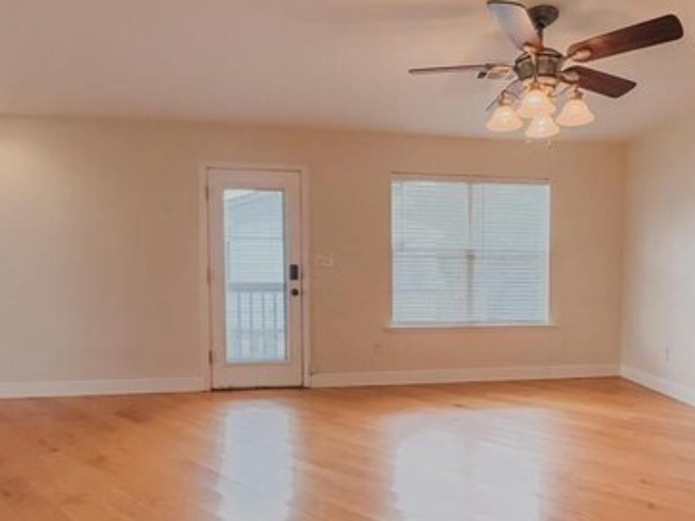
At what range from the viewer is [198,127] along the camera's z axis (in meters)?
5.12

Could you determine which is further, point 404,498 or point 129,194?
point 129,194

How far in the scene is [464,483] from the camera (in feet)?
8.84

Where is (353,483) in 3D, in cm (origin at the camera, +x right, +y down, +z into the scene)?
(5, 118, 277)

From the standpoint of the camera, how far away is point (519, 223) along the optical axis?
5.22 metres

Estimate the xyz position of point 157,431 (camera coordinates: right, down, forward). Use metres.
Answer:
(-1.24, 1.18, 3.83)

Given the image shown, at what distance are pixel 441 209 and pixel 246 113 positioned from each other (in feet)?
6.36

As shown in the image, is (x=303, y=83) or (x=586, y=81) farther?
(x=303, y=83)

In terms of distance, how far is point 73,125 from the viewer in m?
5.12

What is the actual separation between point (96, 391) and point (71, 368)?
11.5 inches

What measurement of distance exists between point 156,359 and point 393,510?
325 centimetres

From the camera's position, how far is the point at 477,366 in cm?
512

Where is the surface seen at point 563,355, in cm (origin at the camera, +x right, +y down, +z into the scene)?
(223, 97, 512)

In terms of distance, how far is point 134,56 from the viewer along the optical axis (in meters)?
3.57

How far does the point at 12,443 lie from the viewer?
3.72 meters

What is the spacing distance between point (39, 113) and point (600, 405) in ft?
17.2

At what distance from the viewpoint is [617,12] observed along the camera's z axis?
2511mm

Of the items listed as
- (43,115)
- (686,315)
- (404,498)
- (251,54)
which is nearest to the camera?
(404,498)

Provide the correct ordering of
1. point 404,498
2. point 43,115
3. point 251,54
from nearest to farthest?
point 404,498 → point 251,54 → point 43,115

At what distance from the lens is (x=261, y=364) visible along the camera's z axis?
5101 mm

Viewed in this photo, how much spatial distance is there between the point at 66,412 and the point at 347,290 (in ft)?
7.89

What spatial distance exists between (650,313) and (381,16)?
3661 mm

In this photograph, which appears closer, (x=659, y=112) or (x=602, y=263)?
(x=659, y=112)
